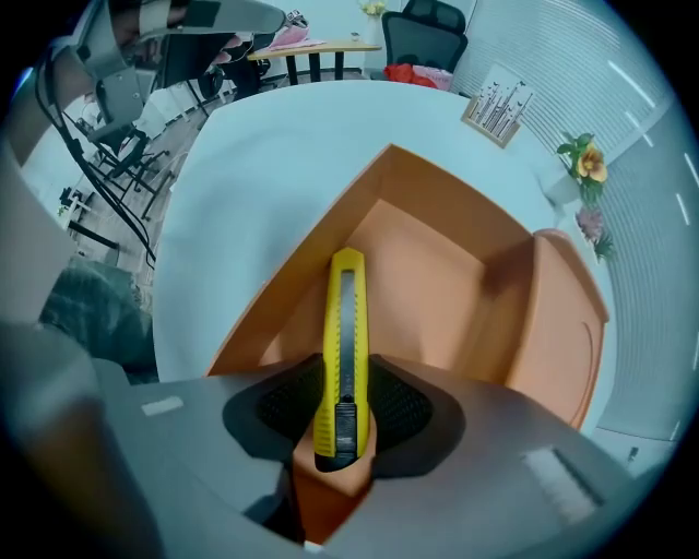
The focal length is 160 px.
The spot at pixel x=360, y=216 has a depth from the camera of 129 millimetres.
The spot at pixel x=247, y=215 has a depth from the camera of 142 millimetres.
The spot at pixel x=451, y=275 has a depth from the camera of 125 millimetres.
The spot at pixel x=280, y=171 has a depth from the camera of 155 millimetres.
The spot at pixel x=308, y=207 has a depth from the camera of 144 millimetres.
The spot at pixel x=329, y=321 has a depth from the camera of 104 millimetres.
